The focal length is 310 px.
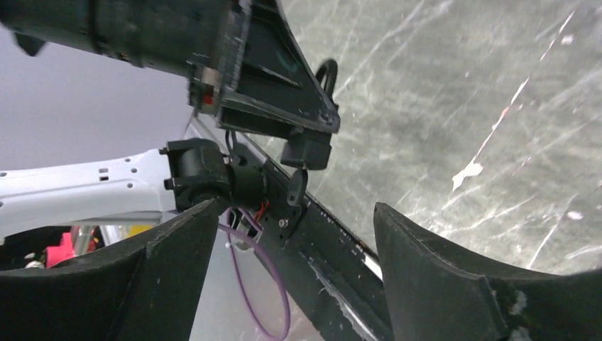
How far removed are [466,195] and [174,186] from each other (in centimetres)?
30.7

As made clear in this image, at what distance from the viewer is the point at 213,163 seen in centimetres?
37.9

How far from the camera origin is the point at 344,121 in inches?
15.43

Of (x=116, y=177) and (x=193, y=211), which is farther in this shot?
(x=116, y=177)

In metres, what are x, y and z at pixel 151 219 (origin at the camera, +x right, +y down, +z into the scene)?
(-0.188, 0.061, 0.372)

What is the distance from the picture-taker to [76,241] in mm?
1095

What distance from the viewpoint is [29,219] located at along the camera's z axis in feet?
0.990

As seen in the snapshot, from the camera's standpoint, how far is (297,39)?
0.476 m

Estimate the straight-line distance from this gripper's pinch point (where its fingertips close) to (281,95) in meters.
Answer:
0.081

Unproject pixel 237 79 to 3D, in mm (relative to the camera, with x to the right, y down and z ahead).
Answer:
(-39, -50, 172)

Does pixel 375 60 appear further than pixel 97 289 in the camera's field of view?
Yes

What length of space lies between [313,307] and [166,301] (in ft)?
1.036

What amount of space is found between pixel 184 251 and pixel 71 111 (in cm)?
57.3

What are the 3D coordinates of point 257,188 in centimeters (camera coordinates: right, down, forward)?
(-7.2, 2.8, 44.9)

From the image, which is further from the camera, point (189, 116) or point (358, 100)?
point (189, 116)

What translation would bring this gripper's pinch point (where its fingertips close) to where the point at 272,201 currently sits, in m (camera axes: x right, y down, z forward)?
(-0.044, 0.029, 0.303)

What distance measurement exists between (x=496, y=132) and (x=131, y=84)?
1.925 feet

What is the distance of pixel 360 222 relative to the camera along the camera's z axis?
0.357 meters

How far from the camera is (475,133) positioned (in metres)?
0.286

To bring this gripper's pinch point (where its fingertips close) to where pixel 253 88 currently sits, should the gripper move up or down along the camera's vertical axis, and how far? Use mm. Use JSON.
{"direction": "up", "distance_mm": 68}

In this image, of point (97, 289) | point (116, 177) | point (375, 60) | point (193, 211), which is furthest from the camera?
point (375, 60)

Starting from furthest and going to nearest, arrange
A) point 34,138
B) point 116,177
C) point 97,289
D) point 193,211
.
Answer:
point 34,138
point 116,177
point 193,211
point 97,289

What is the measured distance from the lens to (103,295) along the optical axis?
66mm

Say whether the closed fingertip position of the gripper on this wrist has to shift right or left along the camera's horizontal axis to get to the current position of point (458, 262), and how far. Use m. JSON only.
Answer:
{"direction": "right", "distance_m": 0.043}

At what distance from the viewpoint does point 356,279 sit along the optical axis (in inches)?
13.71

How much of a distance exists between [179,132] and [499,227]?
0.619 meters

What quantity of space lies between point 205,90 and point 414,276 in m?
0.150
